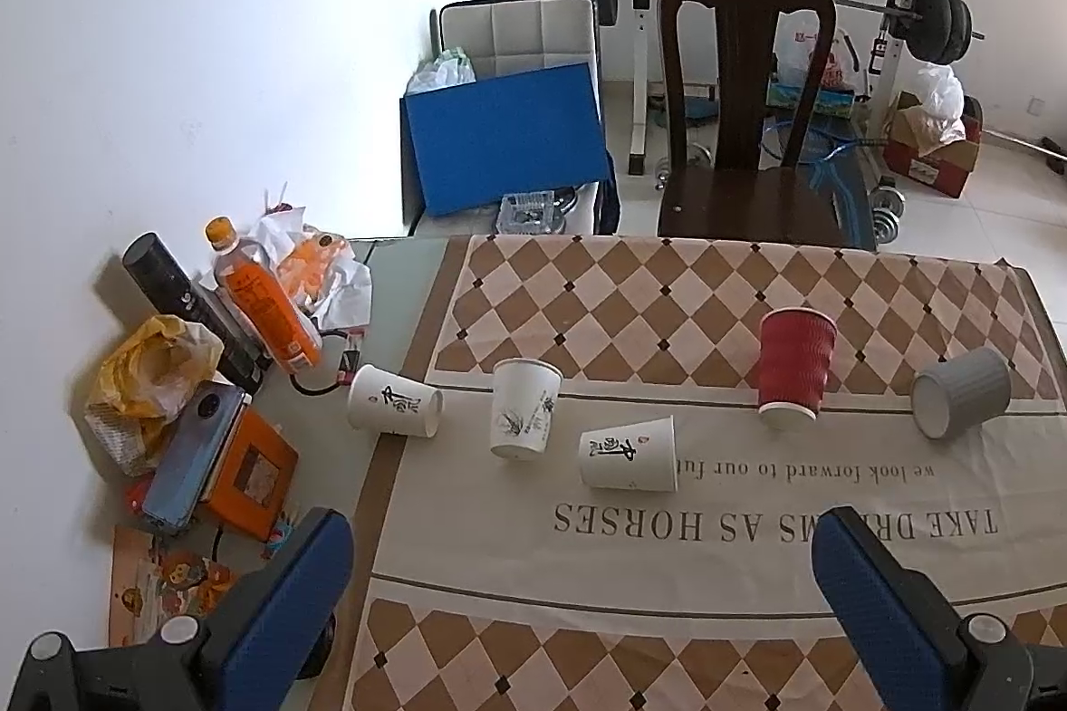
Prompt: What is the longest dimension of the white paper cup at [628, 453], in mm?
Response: 92

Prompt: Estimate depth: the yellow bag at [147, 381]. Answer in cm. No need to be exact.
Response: 46

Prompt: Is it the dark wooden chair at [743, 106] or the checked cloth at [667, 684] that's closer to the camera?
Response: checked cloth

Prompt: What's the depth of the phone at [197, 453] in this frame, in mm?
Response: 452

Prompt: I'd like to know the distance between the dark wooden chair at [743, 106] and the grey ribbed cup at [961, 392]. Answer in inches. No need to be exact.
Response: 39

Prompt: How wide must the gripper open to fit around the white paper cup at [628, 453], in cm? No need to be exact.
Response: 6

